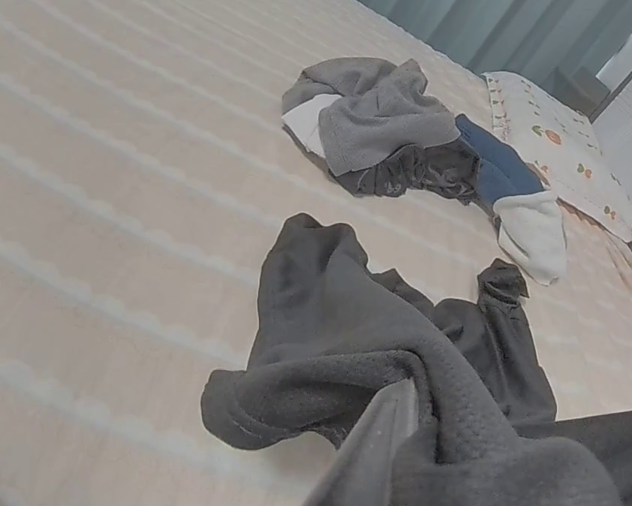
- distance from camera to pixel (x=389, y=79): 481 millimetres.
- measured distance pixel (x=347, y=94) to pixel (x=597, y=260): 621 millimetres.
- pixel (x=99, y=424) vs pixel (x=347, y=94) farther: Pixel (x=347, y=94).
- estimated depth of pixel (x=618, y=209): 756 millimetres.
